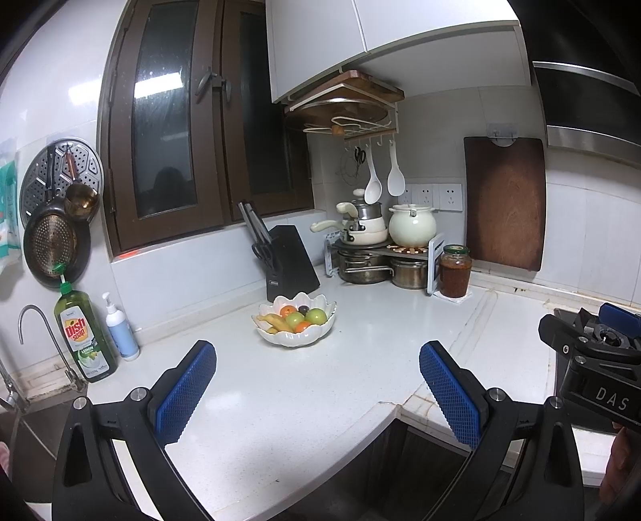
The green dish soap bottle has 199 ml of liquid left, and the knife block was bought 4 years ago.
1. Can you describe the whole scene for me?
This is a kitchen corner with a white countertop, white tiled walls and a dark-framed window. Fruit, knives, pots and a jar sit on the counter, while bottles stand near the sink and utensils and a dark cutting board hang on the walls. Black gripper jaws with blue textured pads reach in from the bottom of the picture.
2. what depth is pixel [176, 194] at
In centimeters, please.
60.3 centimetres
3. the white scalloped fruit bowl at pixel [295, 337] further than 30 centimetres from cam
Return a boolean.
true
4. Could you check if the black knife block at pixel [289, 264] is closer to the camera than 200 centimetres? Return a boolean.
true
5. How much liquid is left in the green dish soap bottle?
199 ml
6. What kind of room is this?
A kitchen
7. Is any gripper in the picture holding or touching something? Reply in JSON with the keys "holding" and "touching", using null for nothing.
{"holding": null, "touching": null}
